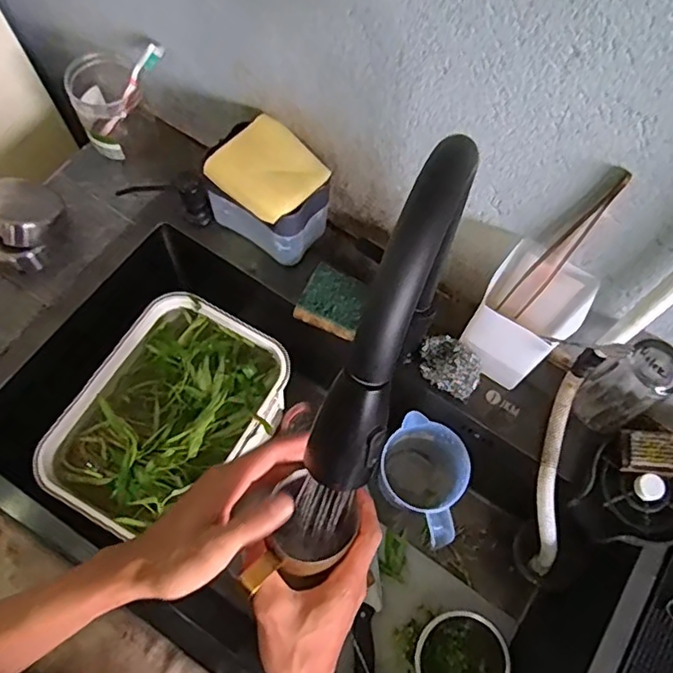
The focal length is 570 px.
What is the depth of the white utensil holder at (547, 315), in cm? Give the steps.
Opposite edges: (568, 262), (495, 382)
Actual size: about 15.3 cm
Size in the image = sqrt((568 - 495)^2 + (382 - 262)^2) = 140 px
Depth = focal length * actual size / size in the image = 570 * 15.3 / 140 = 62.3 cm
